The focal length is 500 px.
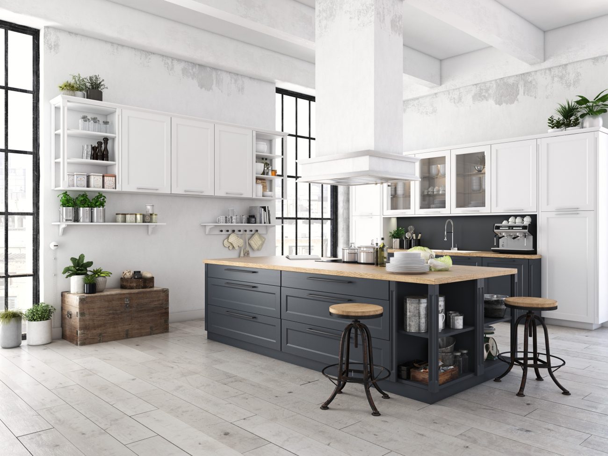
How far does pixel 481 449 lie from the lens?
2584mm

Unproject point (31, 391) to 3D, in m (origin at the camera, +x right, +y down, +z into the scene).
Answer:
(-1.90, 1.14, 3.50)

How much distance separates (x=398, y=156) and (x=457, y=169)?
305 centimetres

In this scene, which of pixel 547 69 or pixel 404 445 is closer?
pixel 404 445

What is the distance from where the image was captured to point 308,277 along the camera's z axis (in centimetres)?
406

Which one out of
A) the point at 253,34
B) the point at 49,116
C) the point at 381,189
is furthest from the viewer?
the point at 381,189

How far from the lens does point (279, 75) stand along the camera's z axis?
278 inches

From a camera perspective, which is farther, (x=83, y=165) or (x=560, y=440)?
(x=83, y=165)

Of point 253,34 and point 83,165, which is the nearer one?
point 83,165

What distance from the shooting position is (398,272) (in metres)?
3.52

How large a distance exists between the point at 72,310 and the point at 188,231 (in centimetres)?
177

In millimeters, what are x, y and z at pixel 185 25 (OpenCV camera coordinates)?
(-1418, -2437, 6031)

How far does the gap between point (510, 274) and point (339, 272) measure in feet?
4.61

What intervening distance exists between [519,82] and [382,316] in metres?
4.88

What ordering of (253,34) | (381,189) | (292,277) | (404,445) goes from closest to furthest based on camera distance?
(404,445), (292,277), (253,34), (381,189)

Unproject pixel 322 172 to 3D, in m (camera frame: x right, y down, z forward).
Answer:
(0.16, -0.48, 4.36)

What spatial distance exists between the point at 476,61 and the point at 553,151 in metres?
1.96

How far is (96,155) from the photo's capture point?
207 inches

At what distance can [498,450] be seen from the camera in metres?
2.57

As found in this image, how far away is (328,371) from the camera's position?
389cm

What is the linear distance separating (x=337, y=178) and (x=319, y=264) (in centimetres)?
75

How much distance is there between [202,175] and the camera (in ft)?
19.8

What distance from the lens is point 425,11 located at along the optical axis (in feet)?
17.1
